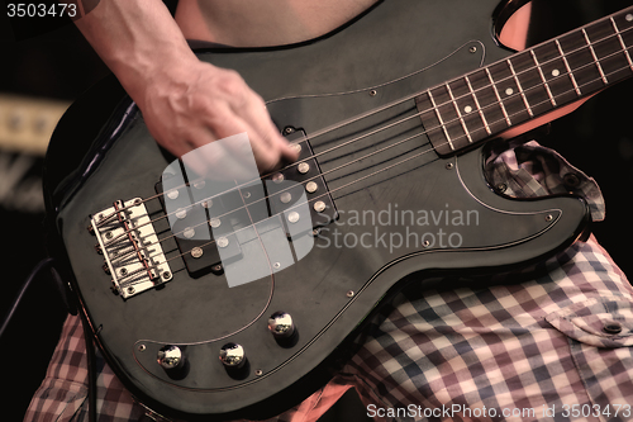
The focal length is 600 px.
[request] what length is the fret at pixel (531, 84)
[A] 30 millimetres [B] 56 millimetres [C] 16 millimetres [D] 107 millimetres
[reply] [B] 56 millimetres
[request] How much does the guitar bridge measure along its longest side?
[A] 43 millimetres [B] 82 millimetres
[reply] [B] 82 millimetres
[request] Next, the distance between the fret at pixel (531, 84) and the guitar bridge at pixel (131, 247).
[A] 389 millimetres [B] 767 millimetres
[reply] [A] 389 millimetres
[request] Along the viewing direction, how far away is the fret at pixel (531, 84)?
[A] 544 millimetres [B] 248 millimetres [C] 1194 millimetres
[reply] [A] 544 millimetres
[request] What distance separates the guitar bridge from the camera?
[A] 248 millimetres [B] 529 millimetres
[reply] [B] 529 millimetres
